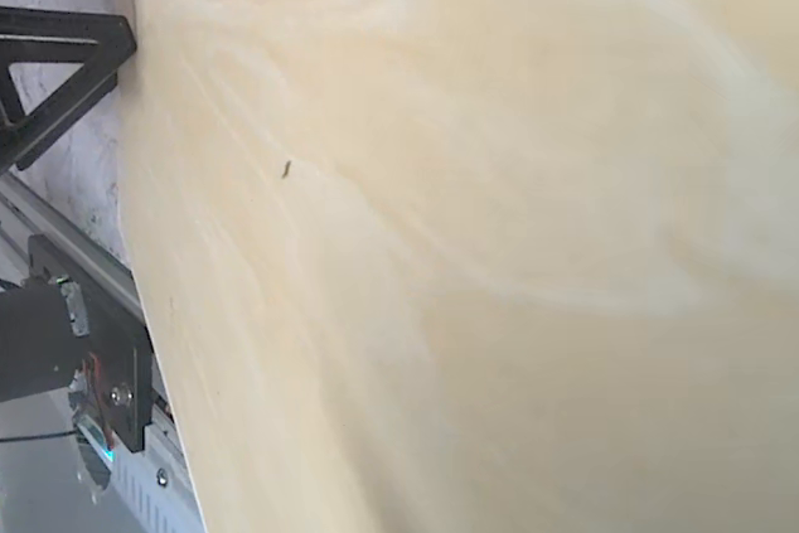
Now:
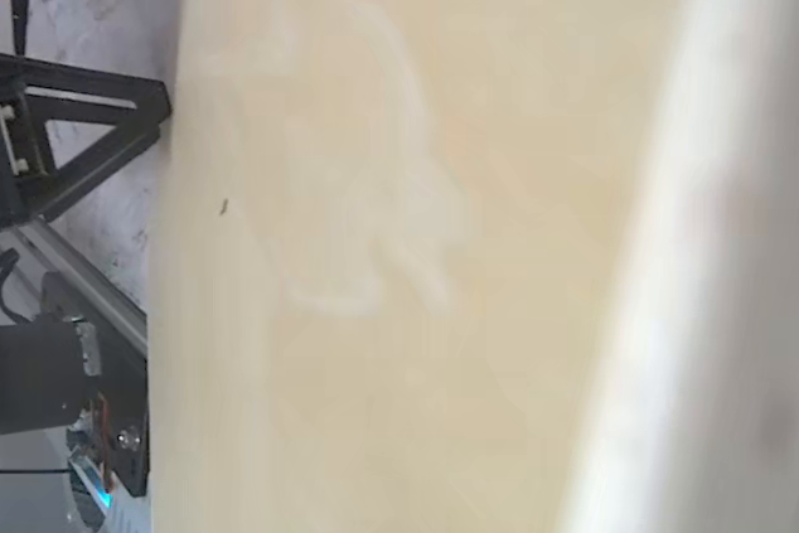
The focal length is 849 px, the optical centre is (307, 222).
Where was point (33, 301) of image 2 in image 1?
[21, 265]
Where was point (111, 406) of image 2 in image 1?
[102, 364]
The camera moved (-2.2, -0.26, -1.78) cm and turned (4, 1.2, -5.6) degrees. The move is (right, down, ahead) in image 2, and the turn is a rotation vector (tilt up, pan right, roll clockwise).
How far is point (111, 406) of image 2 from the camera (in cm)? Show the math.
In image 1: (102, 364)
Lens distortion: small, but non-square pixels can throw off triangulation
Estimated depth: about 51.0 cm
